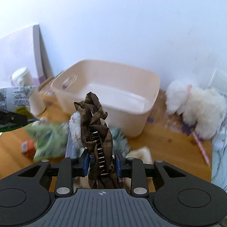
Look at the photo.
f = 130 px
Please compute the straight-line distance between the brown checked cloth hair clip at pixel (96, 126) and the wooden table at pixel (164, 144). Report lengths in millimeters. Leave out the unit.
292
Is the wooden table at pixel (164, 144) nearer to the camera than the surface at (76, 126), or the other way round?
surface at (76, 126)
What is the direct line distance between the surface at (141, 154) and the surface at (150, 72), in millimeters? Leave out the unit.
263
Q: distance between the surface at (173, 200) and the surface at (171, 112), in millimeters? Leave out the unit.
408
What's the depth of the brown checked cloth hair clip at pixel (96, 126) in this frame, in millimeters? Leave out the unit.
124
I want to know how far the surface at (141, 154) is from the camera. Report lengths in millimeters. Leave out the unit.
248
